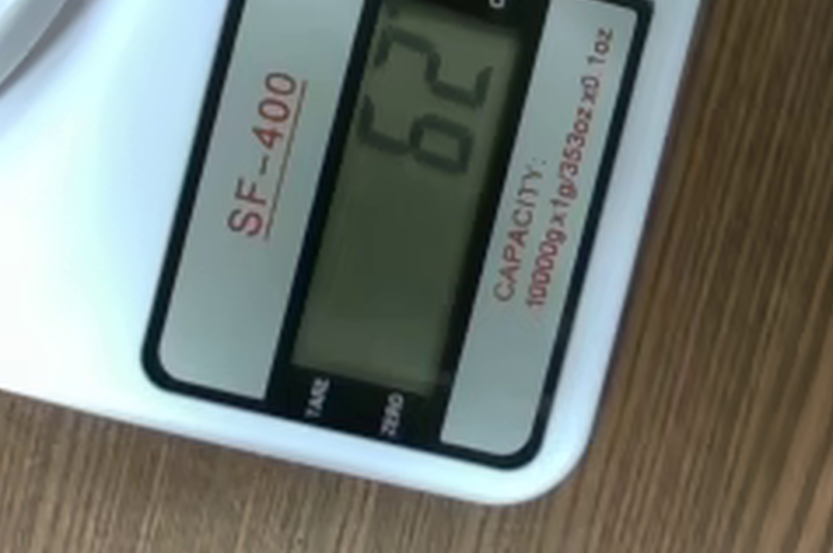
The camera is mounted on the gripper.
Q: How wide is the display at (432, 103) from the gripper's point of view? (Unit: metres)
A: 0.020m.
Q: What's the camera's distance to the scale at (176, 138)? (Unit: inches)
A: 5.9in.
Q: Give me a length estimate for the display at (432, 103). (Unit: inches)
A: 2.0in.
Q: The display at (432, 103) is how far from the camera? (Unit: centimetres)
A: 15.4cm.
